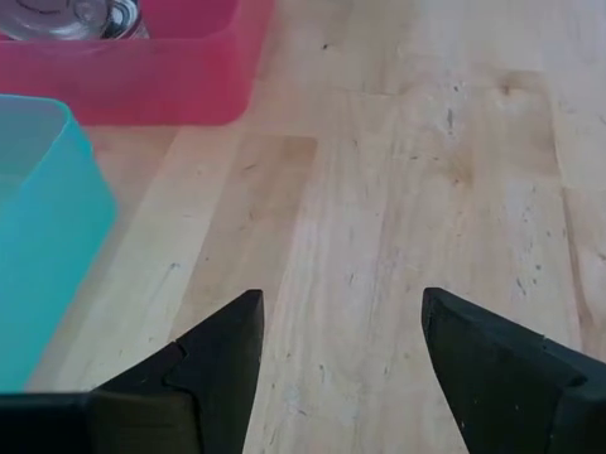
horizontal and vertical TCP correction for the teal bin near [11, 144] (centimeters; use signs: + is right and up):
[-17.6, 2.4]
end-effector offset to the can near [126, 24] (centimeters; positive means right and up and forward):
[-13.3, 9.4, 21.2]
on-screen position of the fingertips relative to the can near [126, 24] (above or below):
below
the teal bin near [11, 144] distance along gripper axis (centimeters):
13.4
